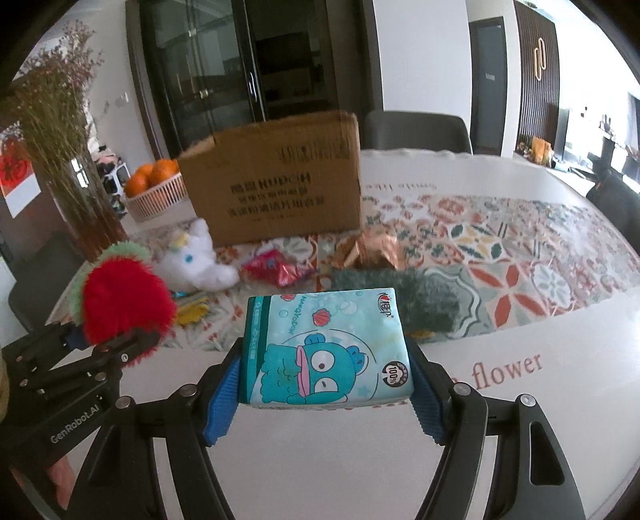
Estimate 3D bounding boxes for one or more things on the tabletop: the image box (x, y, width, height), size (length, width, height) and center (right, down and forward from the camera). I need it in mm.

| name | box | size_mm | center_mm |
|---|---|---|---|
| pink candy wrapper | [242, 249, 74, 39] | [70, 45, 31] | [-49, 11, 283] |

